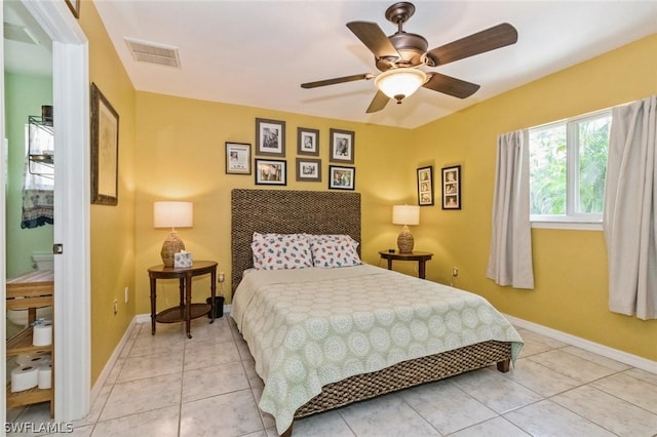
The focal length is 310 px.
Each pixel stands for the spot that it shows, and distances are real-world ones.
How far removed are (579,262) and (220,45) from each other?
361cm

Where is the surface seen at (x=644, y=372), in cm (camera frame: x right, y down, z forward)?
(236, 116, 231)

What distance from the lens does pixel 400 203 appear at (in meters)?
4.77

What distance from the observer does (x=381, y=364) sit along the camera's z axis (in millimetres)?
1869

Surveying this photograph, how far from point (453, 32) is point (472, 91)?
48 cm

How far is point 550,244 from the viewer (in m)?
3.00

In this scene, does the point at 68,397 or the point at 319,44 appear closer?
the point at 68,397

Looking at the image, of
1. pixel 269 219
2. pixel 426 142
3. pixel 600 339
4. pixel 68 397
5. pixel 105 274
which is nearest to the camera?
pixel 68 397

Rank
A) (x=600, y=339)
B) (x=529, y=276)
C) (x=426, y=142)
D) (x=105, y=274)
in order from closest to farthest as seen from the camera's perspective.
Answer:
(x=105, y=274) < (x=600, y=339) < (x=529, y=276) < (x=426, y=142)

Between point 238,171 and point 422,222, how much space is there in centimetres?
273

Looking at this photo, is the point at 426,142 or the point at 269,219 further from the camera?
the point at 426,142

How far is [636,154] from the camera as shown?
7.72 ft

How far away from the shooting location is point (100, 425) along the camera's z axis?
67.4 inches

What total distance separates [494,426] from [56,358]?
8.09ft

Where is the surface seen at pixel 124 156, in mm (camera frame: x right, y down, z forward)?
(-1913, -583, 2902)

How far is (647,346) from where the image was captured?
2.35 meters

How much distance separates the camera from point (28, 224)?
2.29 m

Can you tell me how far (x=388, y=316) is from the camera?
1979 mm

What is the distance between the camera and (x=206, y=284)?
363 cm

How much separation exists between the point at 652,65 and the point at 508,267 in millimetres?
2003

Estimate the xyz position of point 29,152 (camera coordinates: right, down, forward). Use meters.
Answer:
(-2.24, -0.50, 2.32)

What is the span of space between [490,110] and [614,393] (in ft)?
9.36

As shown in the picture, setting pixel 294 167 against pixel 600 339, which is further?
pixel 294 167
